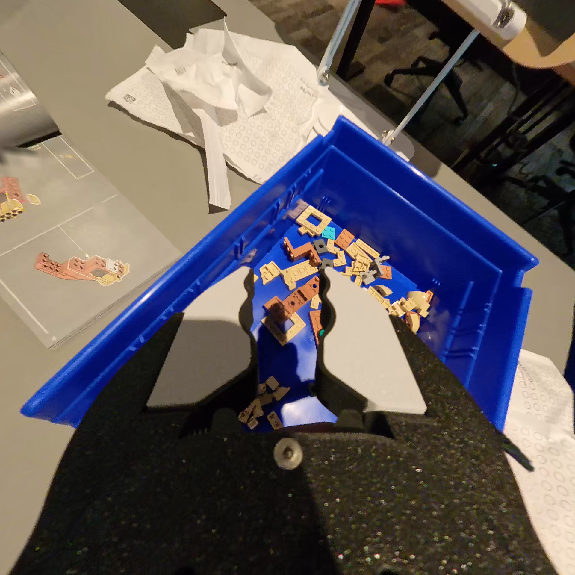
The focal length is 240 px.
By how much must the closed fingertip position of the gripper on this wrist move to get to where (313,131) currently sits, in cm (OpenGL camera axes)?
(3.7, 21.0, -19.5)

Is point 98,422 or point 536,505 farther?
point 536,505

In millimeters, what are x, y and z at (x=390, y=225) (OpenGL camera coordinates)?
(110, 66, -256)

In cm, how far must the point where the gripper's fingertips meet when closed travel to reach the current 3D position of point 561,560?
27.3

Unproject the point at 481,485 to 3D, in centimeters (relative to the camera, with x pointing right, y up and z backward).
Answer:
(3.9, -4.0, -4.9)

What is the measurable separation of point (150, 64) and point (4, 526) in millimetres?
449

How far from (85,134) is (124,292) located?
190 mm

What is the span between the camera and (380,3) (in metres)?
2.244

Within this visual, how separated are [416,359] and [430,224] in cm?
20.2

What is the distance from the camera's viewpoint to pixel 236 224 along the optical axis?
15.9 centimetres

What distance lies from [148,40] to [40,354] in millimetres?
415

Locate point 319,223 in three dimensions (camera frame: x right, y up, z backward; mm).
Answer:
(37, 74, -281)

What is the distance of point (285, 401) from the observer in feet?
0.716

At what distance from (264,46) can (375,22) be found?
9.311ft

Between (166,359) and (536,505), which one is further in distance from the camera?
(536,505)

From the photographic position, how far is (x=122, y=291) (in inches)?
8.54

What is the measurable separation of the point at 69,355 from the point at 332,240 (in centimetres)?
26.9

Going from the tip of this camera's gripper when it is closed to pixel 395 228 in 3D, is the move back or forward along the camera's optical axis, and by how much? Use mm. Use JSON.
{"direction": "forward", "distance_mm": 112}

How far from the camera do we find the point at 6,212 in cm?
21.7

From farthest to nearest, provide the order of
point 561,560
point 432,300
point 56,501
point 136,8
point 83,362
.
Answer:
point 136,8 → point 432,300 → point 561,560 → point 83,362 → point 56,501

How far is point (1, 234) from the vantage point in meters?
0.210

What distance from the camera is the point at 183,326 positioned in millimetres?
86

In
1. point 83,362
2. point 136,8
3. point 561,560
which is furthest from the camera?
point 136,8

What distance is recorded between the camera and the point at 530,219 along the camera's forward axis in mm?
1536

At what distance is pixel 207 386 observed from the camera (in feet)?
0.218

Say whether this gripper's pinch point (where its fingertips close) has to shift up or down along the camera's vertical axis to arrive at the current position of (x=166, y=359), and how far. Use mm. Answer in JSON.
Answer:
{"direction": "down", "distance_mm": 32}
